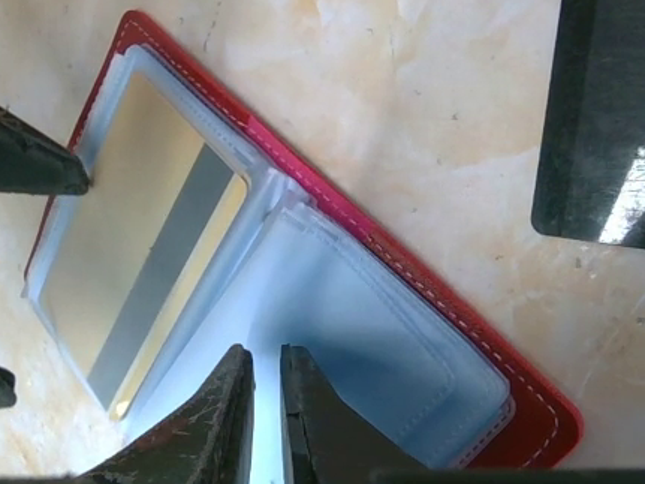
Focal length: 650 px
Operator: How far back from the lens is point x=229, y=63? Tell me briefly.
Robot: Point x=229, y=63 sits about 16.6cm away.
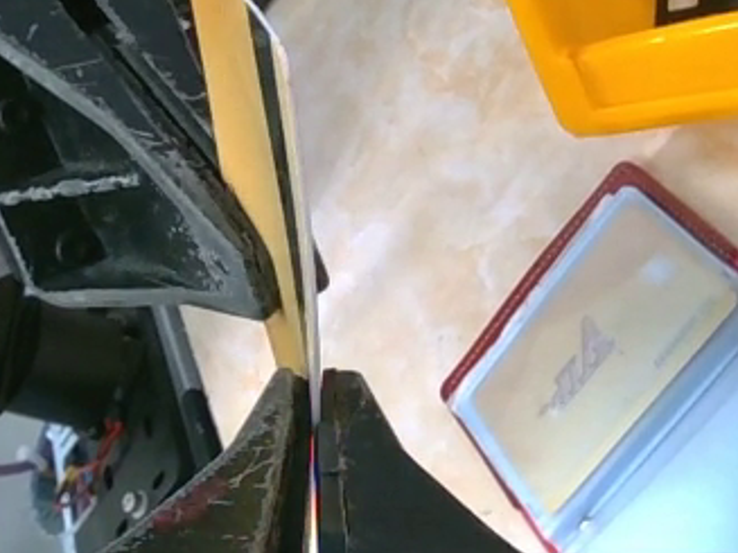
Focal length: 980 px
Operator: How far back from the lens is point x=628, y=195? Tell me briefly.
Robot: Point x=628, y=195 sits about 30.6cm away.
